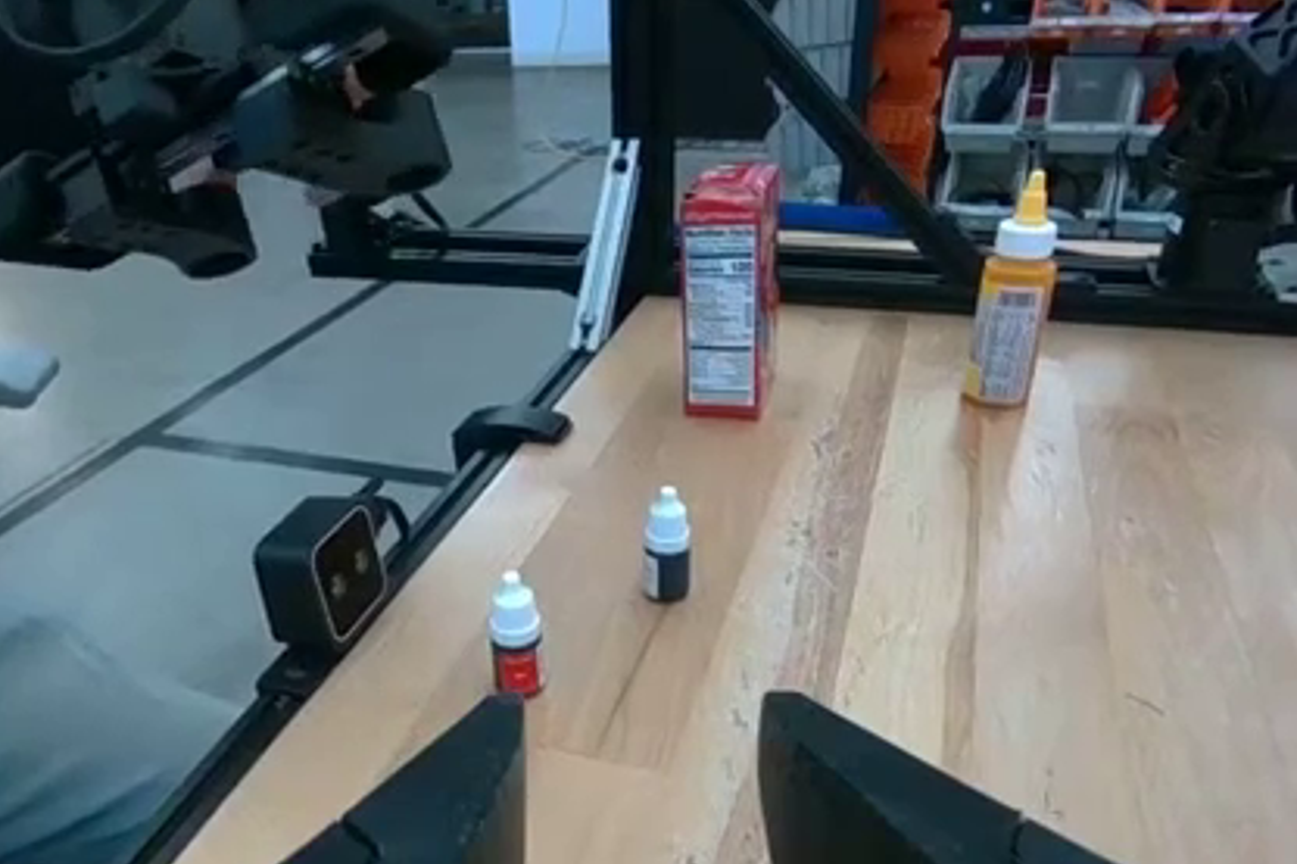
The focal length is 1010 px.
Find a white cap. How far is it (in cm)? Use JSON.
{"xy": [512, 622], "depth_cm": 35.7}
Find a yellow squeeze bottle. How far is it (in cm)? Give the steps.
Pixel: (1017, 285)
Endpoints: (988, 402), (1043, 181)
Size in pixels = √((1043 - 988)² + (402 - 181)²) = 228 px
Physical size ≈ 11.4 cm
Distance from the camera = focal length · physical size / size in pixels = 1010 · 11.4 / 228 = 50.5 cm
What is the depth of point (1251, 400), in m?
0.540
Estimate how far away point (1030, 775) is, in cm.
32.5
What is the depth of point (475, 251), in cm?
80.4
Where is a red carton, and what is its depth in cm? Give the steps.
Pixel: (734, 194)
Endpoints: (729, 166), (729, 416)
Size in pixels = 416 - 166 = 250 px
Physical size ≈ 12.8 cm
Distance from the camera = focal length · physical size / size in pixels = 1010 · 12.8 / 250 = 51.7 cm
